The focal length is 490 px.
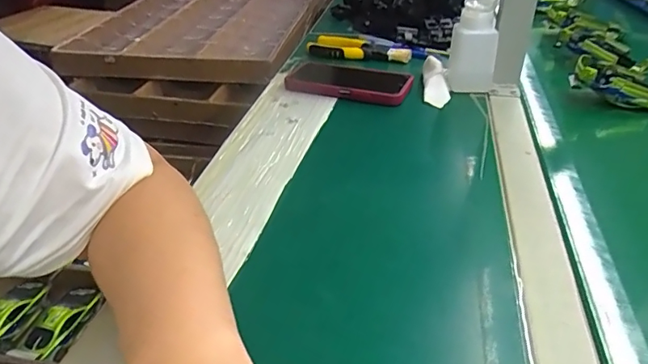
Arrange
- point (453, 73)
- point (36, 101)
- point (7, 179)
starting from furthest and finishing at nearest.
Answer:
point (453, 73) > point (36, 101) > point (7, 179)

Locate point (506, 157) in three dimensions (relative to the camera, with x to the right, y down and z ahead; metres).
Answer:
(0.192, -0.026, 0.516)

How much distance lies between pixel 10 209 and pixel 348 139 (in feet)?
1.249

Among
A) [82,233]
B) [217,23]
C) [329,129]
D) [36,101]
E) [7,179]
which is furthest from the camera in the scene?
[217,23]

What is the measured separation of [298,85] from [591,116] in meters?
0.383

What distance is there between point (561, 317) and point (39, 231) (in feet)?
1.131

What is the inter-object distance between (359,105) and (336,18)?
38.6 cm

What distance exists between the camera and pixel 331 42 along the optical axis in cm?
79.4

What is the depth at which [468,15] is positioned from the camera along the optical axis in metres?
0.613

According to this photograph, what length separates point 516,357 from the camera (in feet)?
1.032

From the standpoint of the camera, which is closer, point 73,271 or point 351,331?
point 351,331

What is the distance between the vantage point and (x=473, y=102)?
62.9cm

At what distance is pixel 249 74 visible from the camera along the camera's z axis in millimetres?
912

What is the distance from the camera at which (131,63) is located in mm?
958

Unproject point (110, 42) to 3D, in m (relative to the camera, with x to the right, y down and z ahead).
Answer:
(-0.455, -0.297, 1.055)

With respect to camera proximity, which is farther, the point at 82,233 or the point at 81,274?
the point at 81,274

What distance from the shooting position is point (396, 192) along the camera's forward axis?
1.677ft

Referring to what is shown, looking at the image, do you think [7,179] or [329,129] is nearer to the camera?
[7,179]

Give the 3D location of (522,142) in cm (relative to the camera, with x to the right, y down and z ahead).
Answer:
(21.7, -4.3, 53.5)

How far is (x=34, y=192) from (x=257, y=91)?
0.682 meters

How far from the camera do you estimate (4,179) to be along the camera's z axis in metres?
0.256

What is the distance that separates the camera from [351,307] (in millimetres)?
372

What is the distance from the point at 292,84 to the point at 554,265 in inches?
16.61
